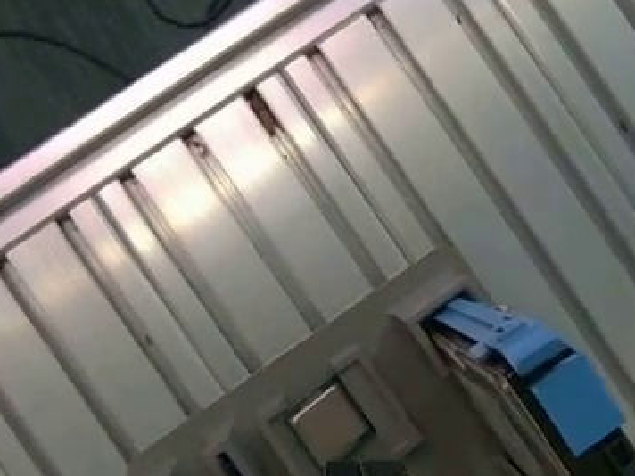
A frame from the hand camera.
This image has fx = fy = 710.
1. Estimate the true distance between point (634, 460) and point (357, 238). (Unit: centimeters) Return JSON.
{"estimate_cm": 18.7}
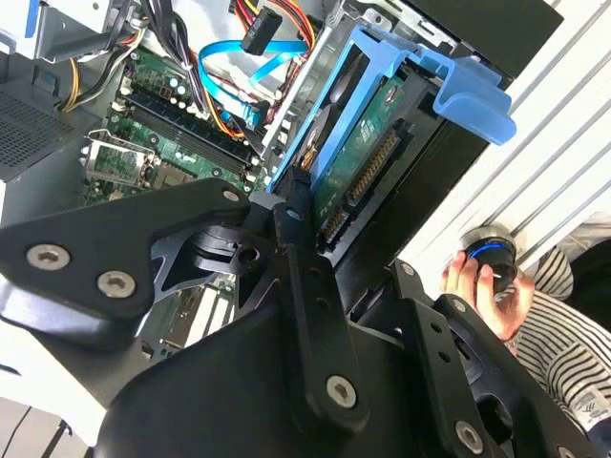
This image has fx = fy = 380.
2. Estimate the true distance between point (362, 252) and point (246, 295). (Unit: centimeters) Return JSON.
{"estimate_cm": 3.9}
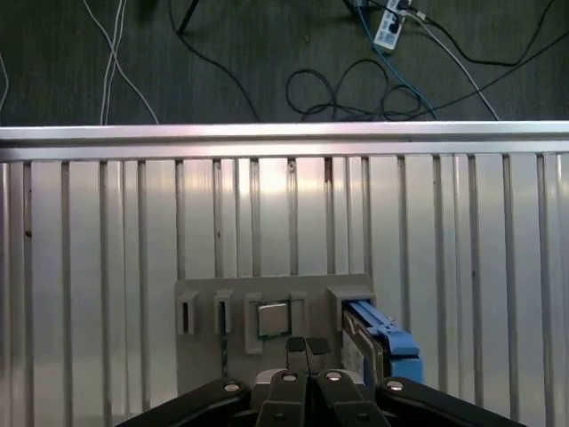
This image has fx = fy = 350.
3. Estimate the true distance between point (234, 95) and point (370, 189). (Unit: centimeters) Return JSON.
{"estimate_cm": 95.2}
